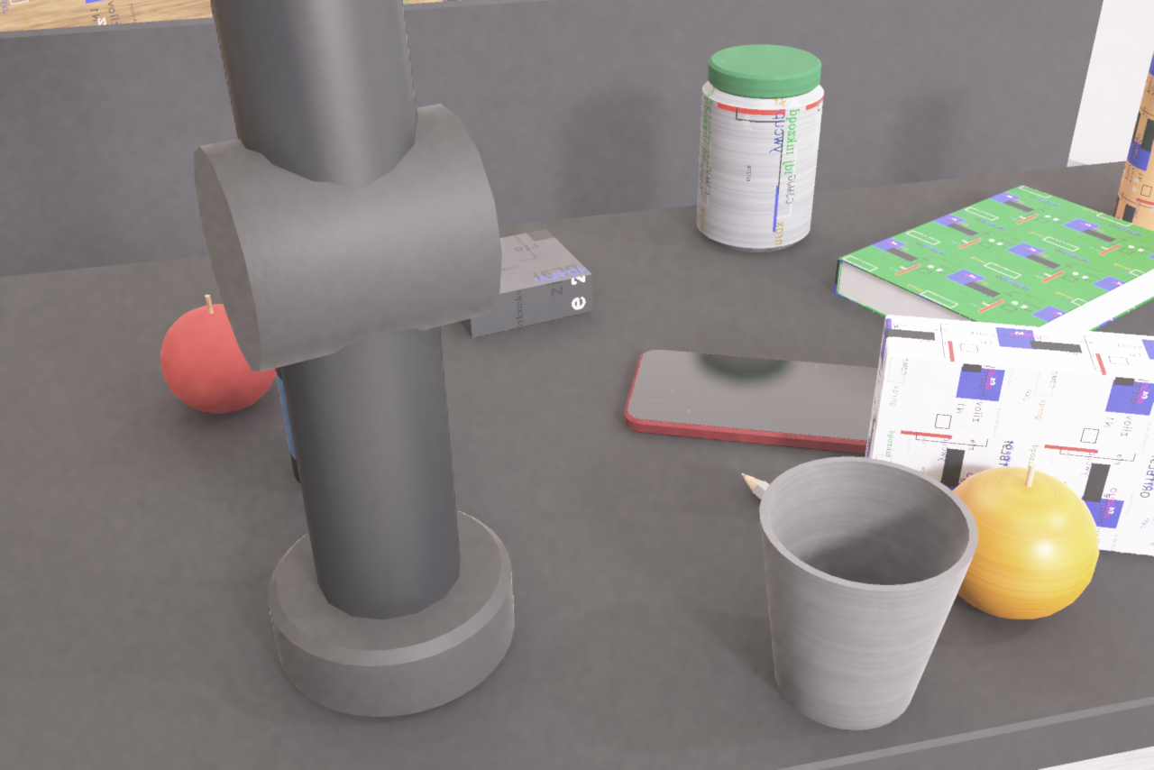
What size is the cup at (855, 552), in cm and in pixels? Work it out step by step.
Actual span ≈ 10.1 cm
Opposite edges: (790, 704), (895, 463)
Span in pixels = sqrt((895 - 790)^2 + (704 - 463)^2) = 263 px
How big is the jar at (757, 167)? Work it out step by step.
Actual span ≈ 13.6 cm
Opposite edges: (751, 252), (766, 45)
Span in pixels = sqrt((766 - 751)^2 + (252 - 45)^2) = 208 px
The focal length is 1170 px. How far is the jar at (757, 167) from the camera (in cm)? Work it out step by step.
Depth = focal length * actual span / span in pixels = 1170 * 13.6 / 208 = 76.5 cm
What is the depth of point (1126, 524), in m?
0.518
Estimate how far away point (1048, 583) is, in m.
0.459
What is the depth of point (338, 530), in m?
0.426
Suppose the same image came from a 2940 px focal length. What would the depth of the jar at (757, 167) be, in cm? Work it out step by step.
Depth = focal length * actual span / span in pixels = 2940 * 13.6 / 208 = 192.2 cm
